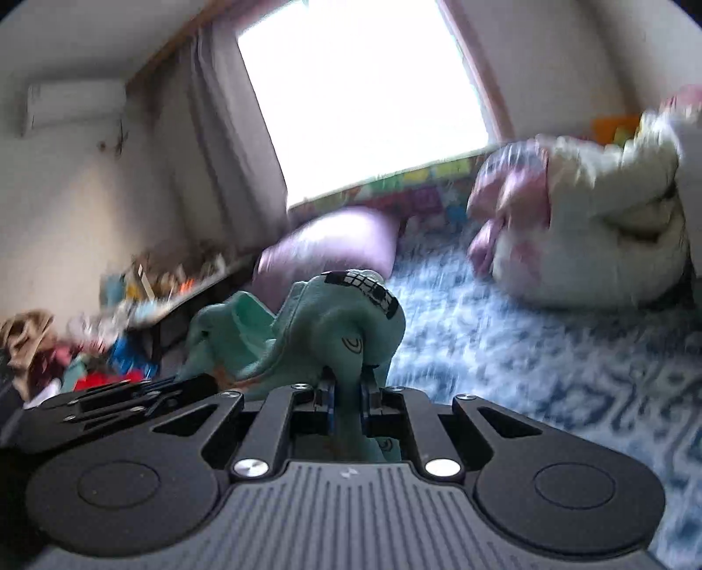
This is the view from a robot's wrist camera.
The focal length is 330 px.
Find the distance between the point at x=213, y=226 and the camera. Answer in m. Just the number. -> 2.037
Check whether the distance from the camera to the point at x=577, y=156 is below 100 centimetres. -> yes
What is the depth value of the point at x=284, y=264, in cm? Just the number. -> 137.6
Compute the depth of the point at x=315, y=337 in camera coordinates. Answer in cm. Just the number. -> 12.0
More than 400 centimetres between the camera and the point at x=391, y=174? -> no
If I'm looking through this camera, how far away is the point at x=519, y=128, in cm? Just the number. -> 122.5
